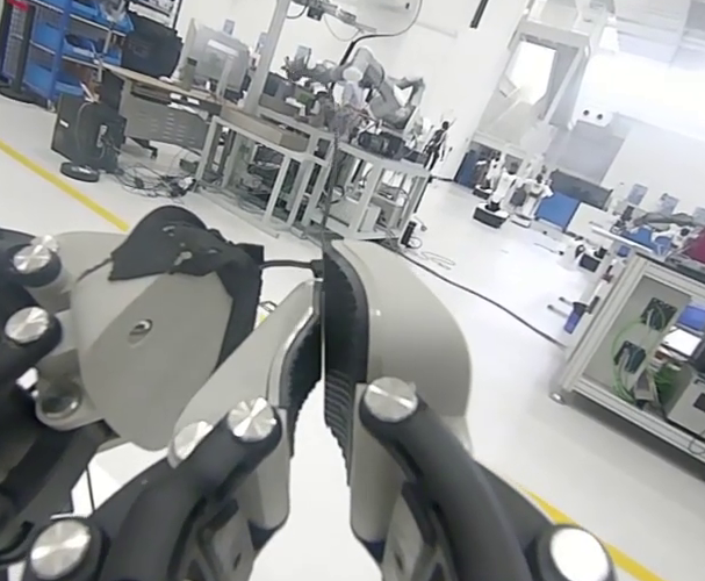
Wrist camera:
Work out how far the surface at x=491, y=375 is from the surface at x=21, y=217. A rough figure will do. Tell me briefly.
Looks like 2.7 m.
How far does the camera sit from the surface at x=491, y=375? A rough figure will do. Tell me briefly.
About 3.1 m.
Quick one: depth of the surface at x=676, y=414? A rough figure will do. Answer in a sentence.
The surface at x=676, y=414 sits about 2.9 m away.
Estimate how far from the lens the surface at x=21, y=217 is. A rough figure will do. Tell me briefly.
2.5 m or so.
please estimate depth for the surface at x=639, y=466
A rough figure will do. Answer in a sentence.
It's 2.7 m away.
